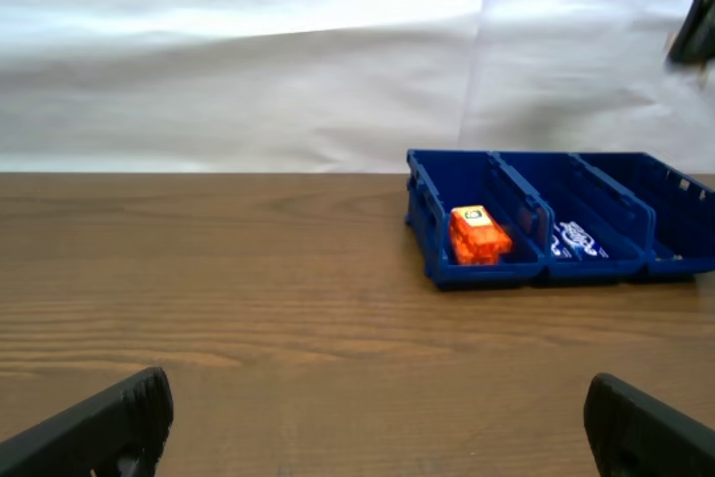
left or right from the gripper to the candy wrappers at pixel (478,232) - right
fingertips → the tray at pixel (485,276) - 0.301 m
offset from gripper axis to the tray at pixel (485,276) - right 0.086 m / down 0.124 m
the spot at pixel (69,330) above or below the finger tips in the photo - above
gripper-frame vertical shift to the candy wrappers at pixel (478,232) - down 0.100 m
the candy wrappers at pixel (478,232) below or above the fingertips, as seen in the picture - above
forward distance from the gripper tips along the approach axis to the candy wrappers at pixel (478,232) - 0.298 m
